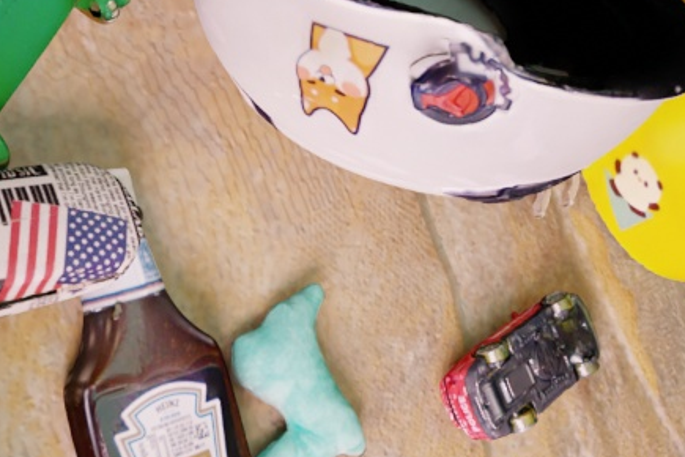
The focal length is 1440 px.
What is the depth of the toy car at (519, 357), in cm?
82.9
